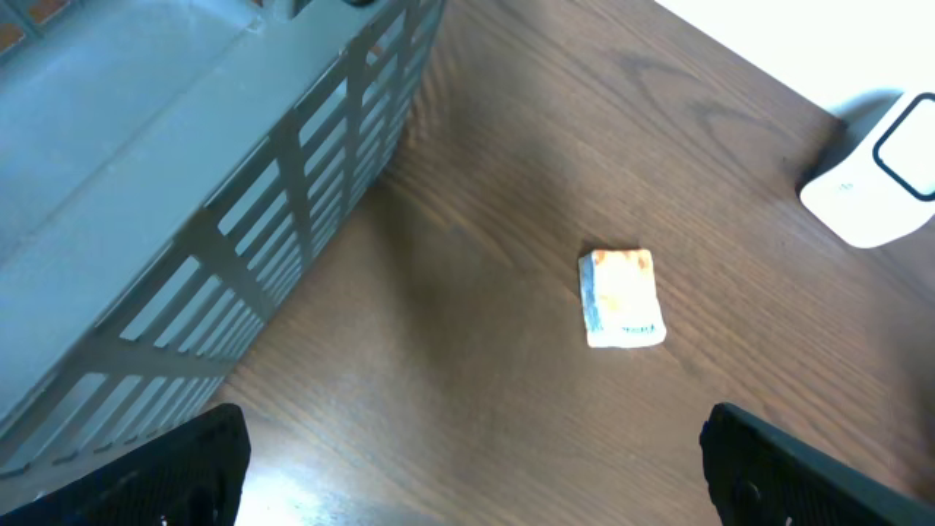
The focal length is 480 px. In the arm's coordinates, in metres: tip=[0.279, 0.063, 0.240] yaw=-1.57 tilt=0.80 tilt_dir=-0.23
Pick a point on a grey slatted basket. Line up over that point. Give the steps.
Grey slatted basket: pixel (154, 268)
Spot straight below the gripper: (382, 422)
Offset right in the picture ≈ -0.072 m
Offset up in the picture ≈ 0.036 m
Picture right, in the arm's axes = (cos(yaw), sin(yaw)) = (cos(-1.57), sin(-1.57)) = (0.001, -1.000)
Picture up, in the arm's axes = (-sin(yaw), cos(yaw)) = (1.000, 0.001)
Move = offset right × picture right + offset up × picture up = -0.072 × (0.001, -1.000) + 0.036 × (1.000, 0.001) = (0.036, 0.072) m
Goal = tip + move = (0.279, 0.063) + (0.036, 0.072) = (0.315, 0.135) m
Length of the move = √(0.036² + 0.072²) = 0.080 m
Lined up to begin with (within 0.02 m)? 0.080 ≥ 0.02, so no
